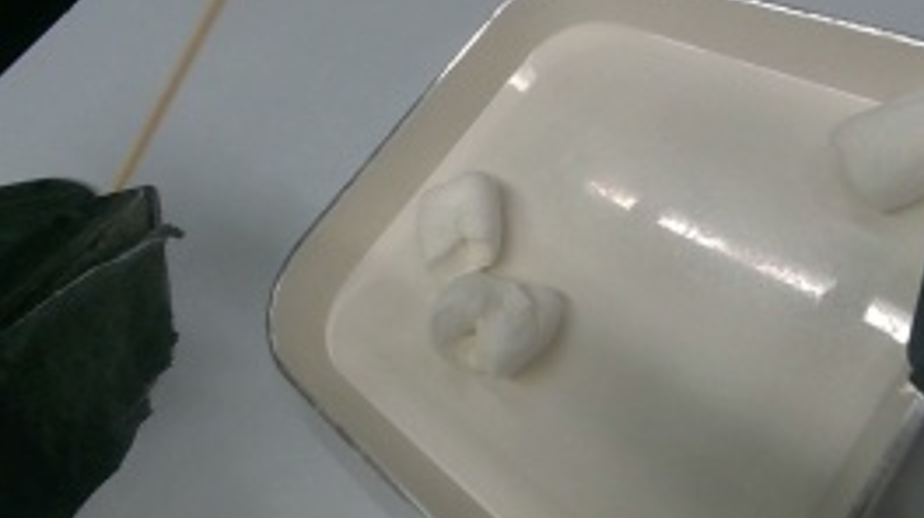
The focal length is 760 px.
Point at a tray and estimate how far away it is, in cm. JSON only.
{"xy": [670, 463], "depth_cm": 16.2}
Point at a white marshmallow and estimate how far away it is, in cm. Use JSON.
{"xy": [901, 145], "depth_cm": 16.2}
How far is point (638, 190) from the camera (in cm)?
20.1
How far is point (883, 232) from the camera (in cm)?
16.8
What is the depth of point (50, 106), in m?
0.376
